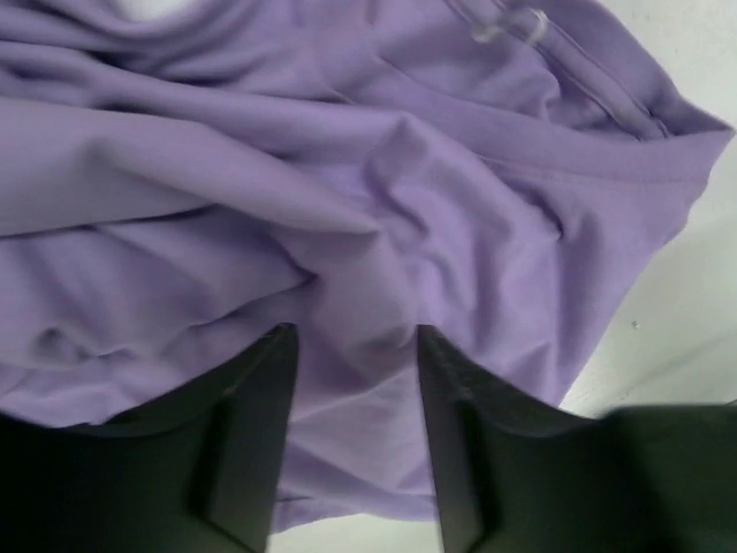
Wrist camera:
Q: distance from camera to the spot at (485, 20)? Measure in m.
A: 0.162 meters
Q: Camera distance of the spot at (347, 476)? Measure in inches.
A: 7.9 inches
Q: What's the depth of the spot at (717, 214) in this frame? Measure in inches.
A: 9.3 inches
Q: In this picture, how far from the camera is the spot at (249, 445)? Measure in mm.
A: 95 millimeters
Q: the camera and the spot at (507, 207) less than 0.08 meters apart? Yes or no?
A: no
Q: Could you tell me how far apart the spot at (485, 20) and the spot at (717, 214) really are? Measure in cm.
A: 17.1 centimeters
